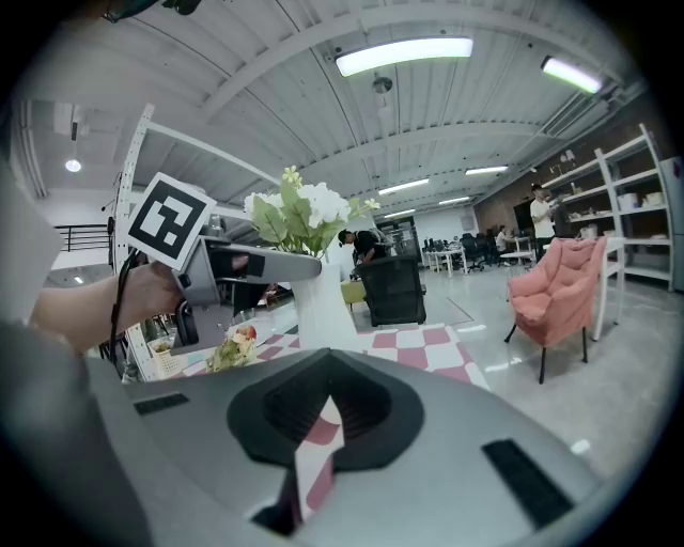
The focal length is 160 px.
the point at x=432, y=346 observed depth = 33 centimetres
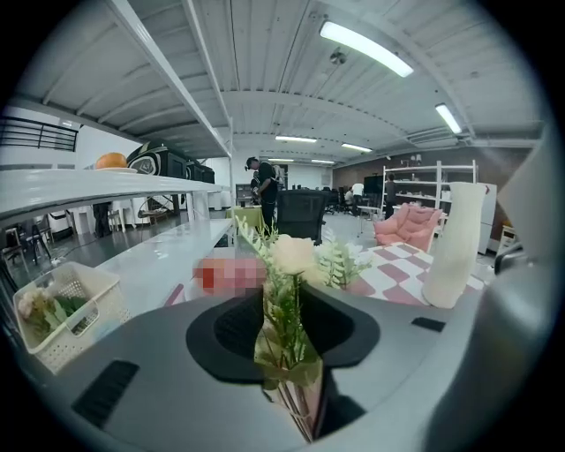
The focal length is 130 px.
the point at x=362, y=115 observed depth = 235 centimetres
